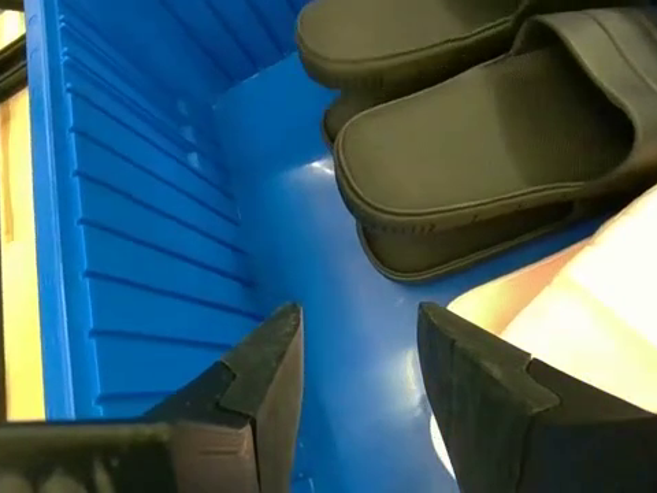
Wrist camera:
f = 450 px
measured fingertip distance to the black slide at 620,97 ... 19 centimeters
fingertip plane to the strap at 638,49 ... 15 centimeters
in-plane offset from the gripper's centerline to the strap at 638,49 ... 15 centimeters right and 7 centimeters up
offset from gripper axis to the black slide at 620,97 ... 13 centimeters right and 5 centimeters up
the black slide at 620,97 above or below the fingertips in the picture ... above
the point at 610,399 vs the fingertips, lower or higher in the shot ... lower
